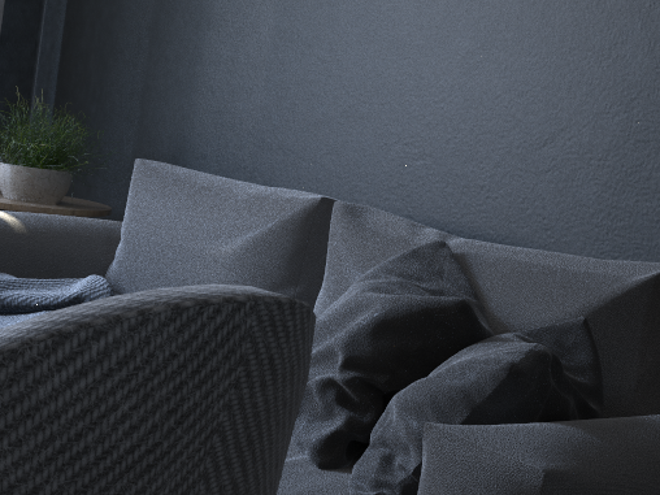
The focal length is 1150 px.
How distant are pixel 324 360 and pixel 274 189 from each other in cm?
96

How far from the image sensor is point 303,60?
313cm

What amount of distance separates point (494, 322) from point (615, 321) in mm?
209

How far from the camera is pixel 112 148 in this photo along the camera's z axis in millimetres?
3937

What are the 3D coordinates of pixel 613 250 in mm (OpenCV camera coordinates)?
(555, 3, 2326)

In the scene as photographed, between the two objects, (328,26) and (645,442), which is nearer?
(645,442)

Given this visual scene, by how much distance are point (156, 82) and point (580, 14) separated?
170 cm

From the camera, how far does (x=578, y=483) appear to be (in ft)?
4.40

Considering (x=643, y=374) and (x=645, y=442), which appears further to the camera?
(x=643, y=374)

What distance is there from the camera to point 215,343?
71cm

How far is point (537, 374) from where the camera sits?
5.19 feet

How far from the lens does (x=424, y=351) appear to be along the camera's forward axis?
178 cm

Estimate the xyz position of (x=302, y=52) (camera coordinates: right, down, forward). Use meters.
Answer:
(-0.08, -0.53, 3.13)

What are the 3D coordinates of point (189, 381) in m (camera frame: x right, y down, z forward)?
(-0.09, 0.08, 0.70)

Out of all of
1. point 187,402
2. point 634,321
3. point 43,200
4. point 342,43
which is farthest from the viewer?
point 43,200

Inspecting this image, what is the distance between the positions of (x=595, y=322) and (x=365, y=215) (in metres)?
0.70

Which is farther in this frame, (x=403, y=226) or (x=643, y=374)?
(x=403, y=226)

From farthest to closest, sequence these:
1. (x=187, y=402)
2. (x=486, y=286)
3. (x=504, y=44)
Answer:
1. (x=504, y=44)
2. (x=486, y=286)
3. (x=187, y=402)

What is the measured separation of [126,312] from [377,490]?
1.04 metres

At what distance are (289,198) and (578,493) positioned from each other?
1422 mm

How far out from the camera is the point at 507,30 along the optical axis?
257 cm

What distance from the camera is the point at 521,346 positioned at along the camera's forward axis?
164 cm

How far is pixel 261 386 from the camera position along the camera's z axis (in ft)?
2.52
